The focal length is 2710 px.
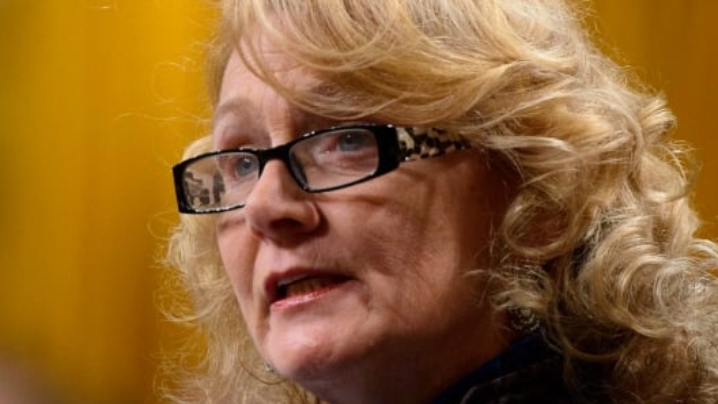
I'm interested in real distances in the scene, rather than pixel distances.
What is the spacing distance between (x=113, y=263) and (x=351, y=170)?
3.87 meters

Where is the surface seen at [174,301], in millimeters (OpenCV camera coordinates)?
(-258, 139, 3805)

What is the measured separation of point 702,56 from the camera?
578cm

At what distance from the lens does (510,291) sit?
8.76 feet

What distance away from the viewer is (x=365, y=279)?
2.59 m

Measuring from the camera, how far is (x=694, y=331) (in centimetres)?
275

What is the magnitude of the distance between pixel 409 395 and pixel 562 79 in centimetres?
37

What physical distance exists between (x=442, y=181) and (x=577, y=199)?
0.16m

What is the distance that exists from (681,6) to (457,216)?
325 cm

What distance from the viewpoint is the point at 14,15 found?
6.77 m

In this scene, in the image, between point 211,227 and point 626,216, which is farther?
point 211,227

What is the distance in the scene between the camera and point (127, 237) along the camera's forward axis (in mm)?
6412

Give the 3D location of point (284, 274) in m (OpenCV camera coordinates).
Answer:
(-0.07, 0.07, 2.63)

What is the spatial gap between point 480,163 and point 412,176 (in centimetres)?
11

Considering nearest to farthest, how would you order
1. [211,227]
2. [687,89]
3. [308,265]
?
[308,265] → [211,227] → [687,89]

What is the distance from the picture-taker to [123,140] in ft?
21.3

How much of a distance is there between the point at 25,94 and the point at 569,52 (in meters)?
4.01

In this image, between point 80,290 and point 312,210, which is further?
point 80,290

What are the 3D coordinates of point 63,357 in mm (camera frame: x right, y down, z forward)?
(-694, 364, 6369)

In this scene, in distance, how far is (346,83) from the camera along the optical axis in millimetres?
2647

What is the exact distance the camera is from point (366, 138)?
104 inches

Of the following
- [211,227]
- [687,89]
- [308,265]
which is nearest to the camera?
[308,265]

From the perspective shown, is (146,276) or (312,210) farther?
(146,276)
